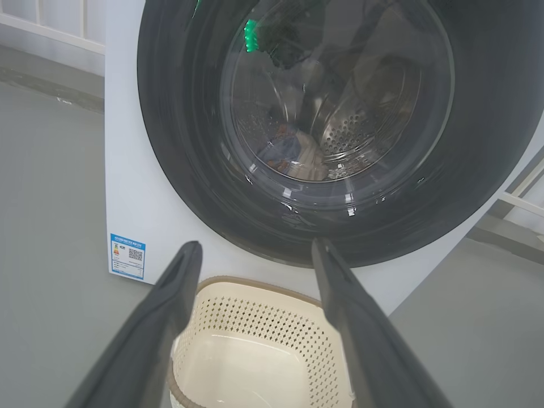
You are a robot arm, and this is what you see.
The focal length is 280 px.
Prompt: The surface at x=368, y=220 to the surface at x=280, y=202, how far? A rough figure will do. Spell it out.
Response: Thirteen centimetres

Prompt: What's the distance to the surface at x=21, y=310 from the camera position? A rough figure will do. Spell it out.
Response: Forty-six centimetres

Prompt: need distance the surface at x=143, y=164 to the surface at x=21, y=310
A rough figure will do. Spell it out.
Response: Thirty-five centimetres

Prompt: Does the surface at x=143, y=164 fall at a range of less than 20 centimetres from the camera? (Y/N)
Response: N

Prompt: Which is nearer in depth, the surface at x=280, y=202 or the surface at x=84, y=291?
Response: The surface at x=280, y=202

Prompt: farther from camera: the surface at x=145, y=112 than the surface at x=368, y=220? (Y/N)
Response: N

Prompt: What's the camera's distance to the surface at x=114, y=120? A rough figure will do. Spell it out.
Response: Thirty-seven centimetres

